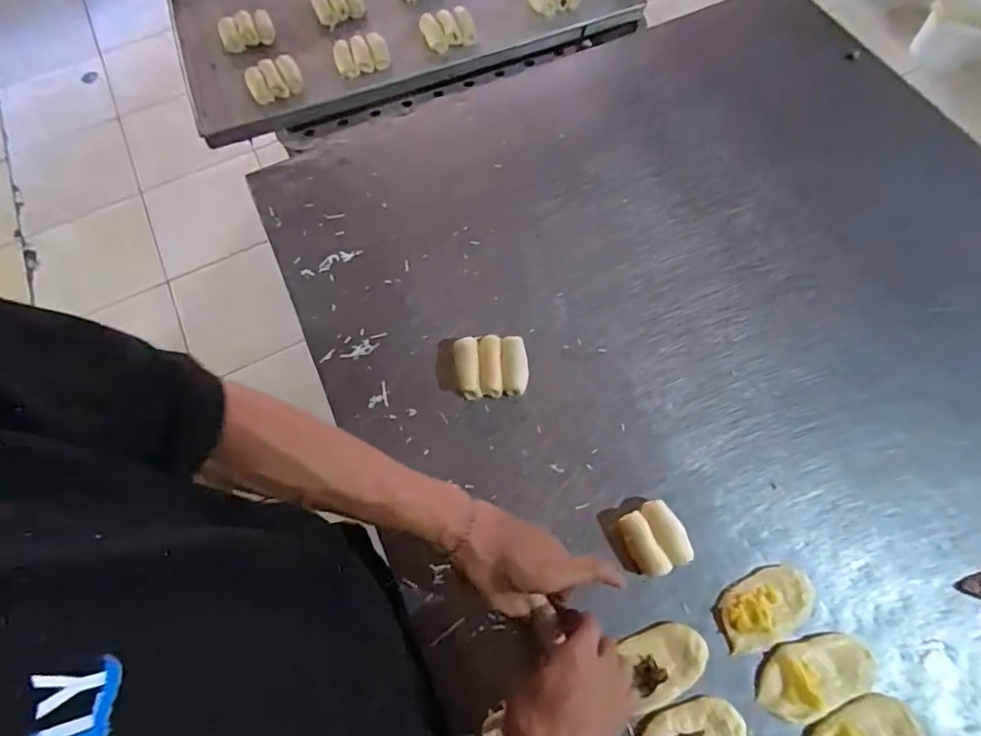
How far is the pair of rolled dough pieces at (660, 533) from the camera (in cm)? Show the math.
Edge pixels: (640, 505), (672, 570)
True size ≈ 6.9 cm
Size in pixels = √((672 - 640)² + (570 - 505)²) = 72 px
Focal length ≈ 530 px
Depth = focal length · true size / size in pixels = 530 · 6.9 / 72 = 50.8 cm
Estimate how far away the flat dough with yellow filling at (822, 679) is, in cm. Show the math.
Edge pixels: (755, 679), (874, 678)
True size ≈ 10.4 cm
Size in pixels = √((874 - 755)² + (679 - 678)²) = 119 px
Depth = focal length · true size / size in pixels = 530 · 10.4 / 119 = 46.3 cm
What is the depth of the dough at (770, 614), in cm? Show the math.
Edge pixels: (719, 628), (812, 584)
True size ≈ 9.5 cm
Size in pixels = √((812 - 719)² + (628 - 584)²) = 103 px
Depth = focal length · true size / size in pixels = 530 · 9.5 / 103 = 48.9 cm
